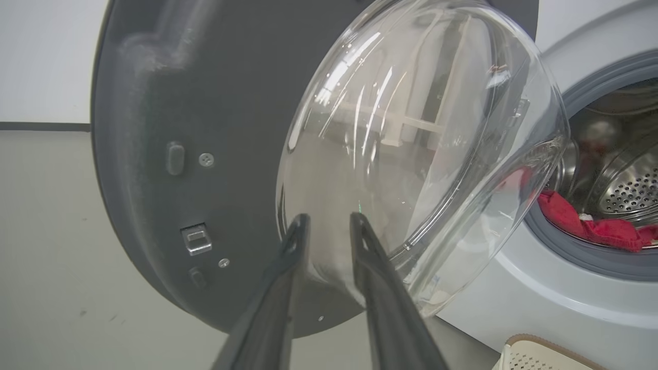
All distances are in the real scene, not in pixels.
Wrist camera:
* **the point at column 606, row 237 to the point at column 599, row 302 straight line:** 11.8 cm.
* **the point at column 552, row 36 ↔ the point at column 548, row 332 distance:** 53.4 cm.
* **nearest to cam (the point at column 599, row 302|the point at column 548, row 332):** The point at column 599, row 302.
